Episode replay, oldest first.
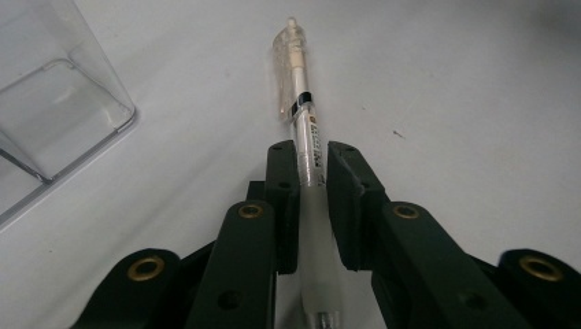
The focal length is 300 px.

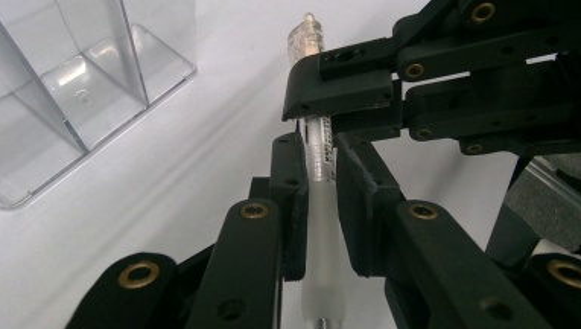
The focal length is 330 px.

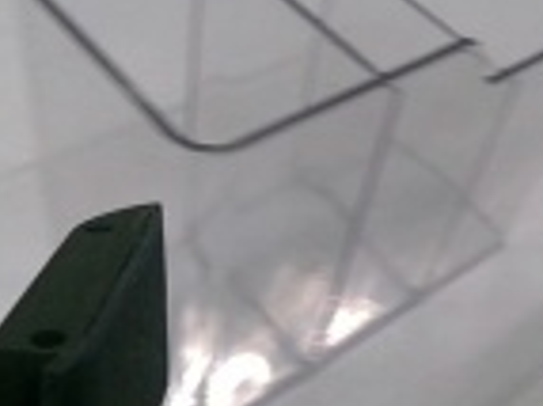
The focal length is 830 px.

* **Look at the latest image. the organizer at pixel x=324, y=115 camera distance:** 13.3 centimetres
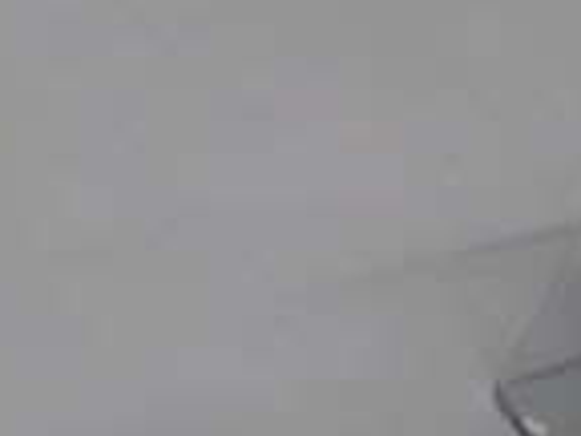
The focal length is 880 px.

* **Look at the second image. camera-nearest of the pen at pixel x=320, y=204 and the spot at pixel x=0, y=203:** the pen at pixel x=320, y=204
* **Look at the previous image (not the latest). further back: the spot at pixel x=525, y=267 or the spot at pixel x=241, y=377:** the spot at pixel x=525, y=267
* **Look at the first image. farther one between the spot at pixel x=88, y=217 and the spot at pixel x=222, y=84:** the spot at pixel x=222, y=84
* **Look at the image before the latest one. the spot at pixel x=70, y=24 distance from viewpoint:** 13.8 centimetres
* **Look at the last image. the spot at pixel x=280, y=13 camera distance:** 34.8 centimetres
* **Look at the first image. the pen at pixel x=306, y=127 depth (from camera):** 11.0 centimetres
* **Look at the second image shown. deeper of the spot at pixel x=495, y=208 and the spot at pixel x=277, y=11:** the spot at pixel x=277, y=11
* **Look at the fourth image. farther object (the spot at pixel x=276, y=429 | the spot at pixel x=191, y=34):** the spot at pixel x=191, y=34
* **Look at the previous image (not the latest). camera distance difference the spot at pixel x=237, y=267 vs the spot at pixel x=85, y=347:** 7.8 centimetres
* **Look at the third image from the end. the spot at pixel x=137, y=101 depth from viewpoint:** 18.3 centimetres
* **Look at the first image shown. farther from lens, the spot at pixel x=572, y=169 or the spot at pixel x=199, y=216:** the spot at pixel x=572, y=169
